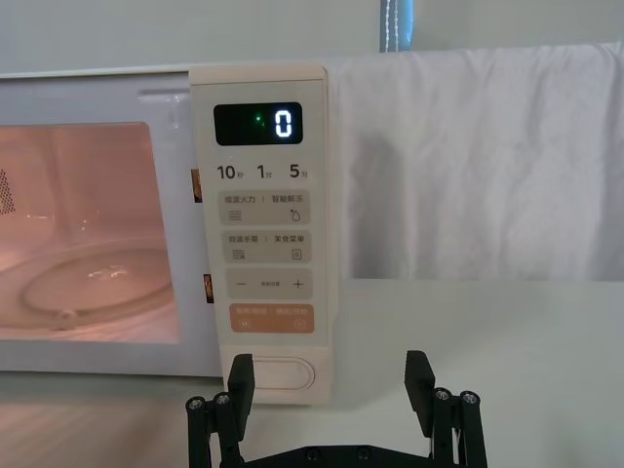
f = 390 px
What's the range from the camera to the orange key?
It's 26.9 centimeters away.
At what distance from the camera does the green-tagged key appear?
This image doesn't seem to have a green-tagged key in it.
Locate the display and estimate the distance from the camera (cm).
column 257, row 124, 22.9 centimeters
I want to know how far the spot at pixel column 178, row 406 is from the camera.
30.9 centimeters from the camera.
Is the spot at pixel column 170, row 134 nearer the camera than the spot at pixel column 502, row 71, or is it the reverse?
The spot at pixel column 170, row 134, I think.
